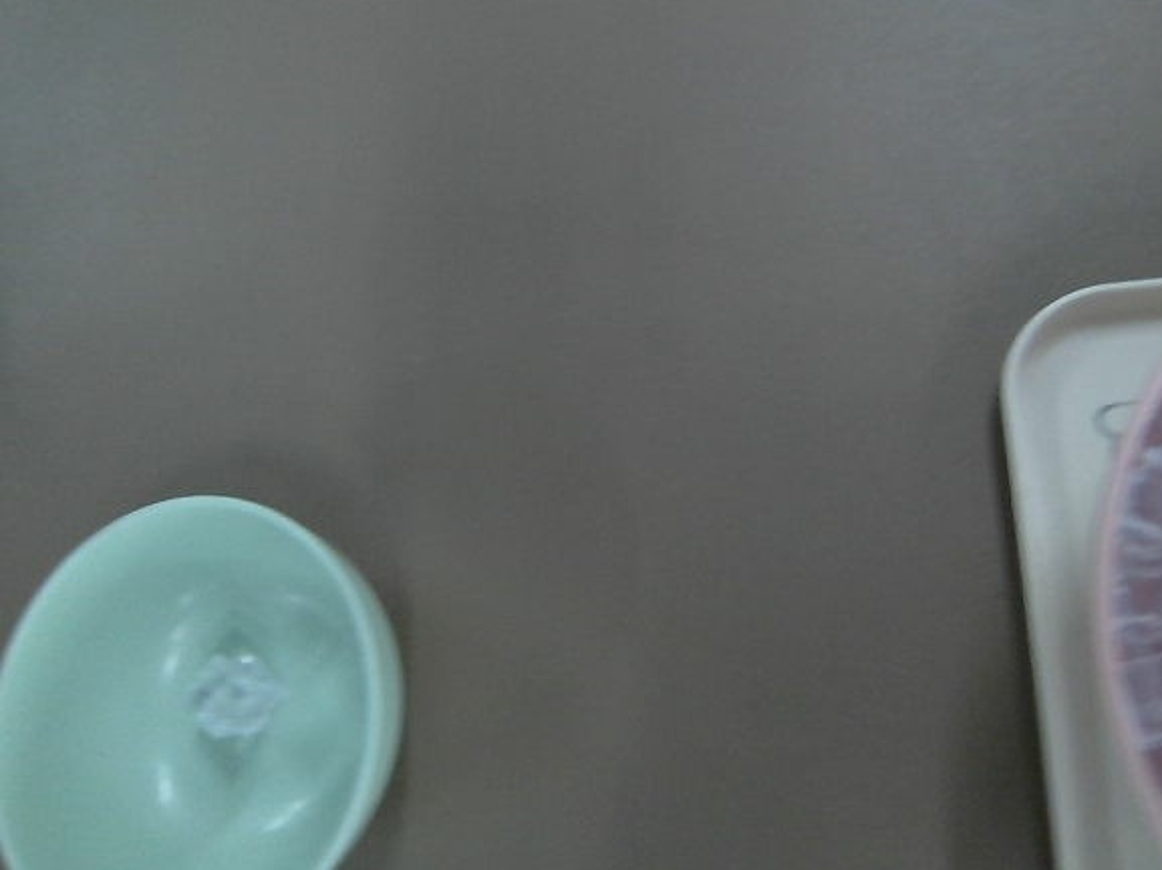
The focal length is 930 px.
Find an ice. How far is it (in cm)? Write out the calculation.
Pixel: (234, 695)
Opposite edges: (213, 735), (257, 658)
Apparent size = √((257 − 213)² + (735 − 658)²) = 89 px
Physical size ≈ 3.0 cm
Distance from the camera = focal length × physical size ÷ apparent size = 930 × 3.0 ÷ 89 = 31.3 cm
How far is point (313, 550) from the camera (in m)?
0.276
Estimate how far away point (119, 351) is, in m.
0.381
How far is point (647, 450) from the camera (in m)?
0.326
